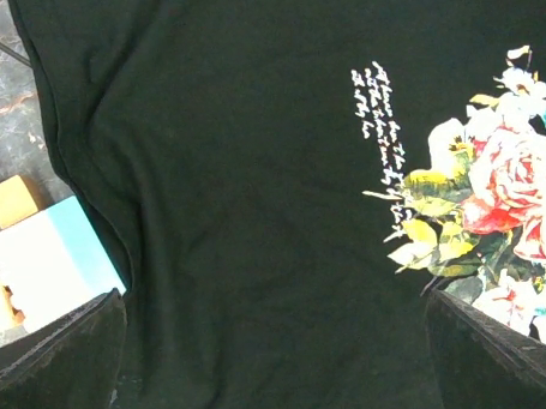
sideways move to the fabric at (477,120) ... right: 139 millimetres
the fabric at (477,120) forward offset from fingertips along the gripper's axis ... 212 millimetres
